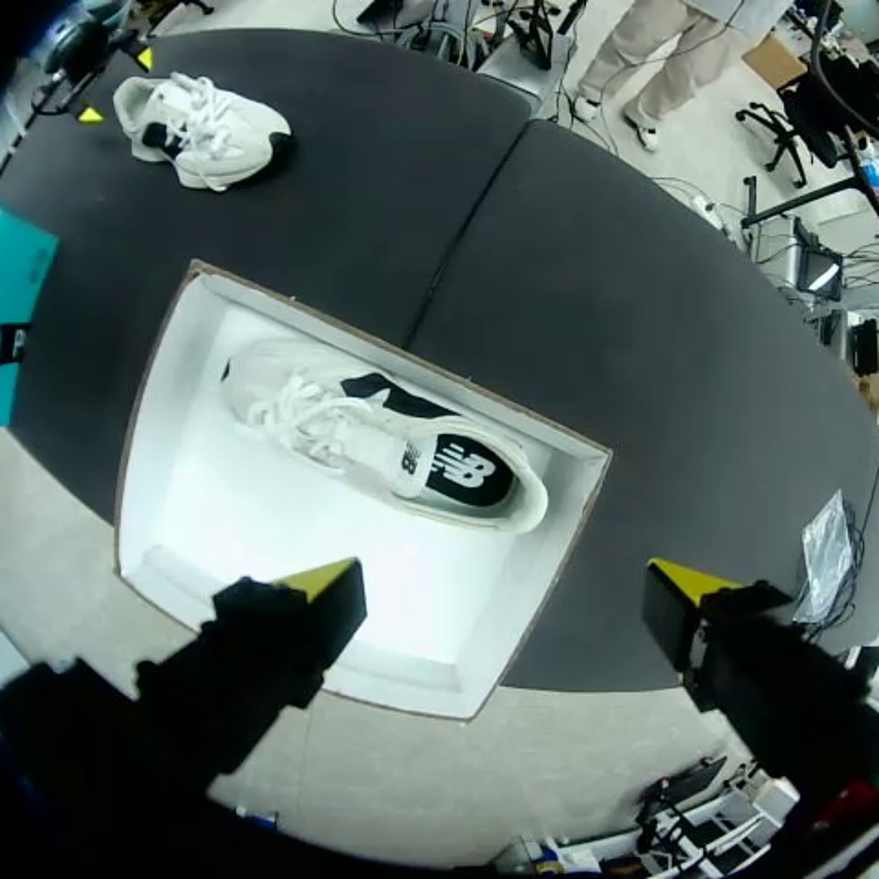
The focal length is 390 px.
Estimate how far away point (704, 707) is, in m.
0.060
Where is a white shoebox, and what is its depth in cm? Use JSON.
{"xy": [222, 508], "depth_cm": 31.0}
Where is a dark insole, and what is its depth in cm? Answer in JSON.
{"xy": [469, 475], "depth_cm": 33.3}
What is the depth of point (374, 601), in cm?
35.7
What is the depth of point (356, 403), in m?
0.266
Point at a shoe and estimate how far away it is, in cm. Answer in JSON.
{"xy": [401, 447], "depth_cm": 27.6}
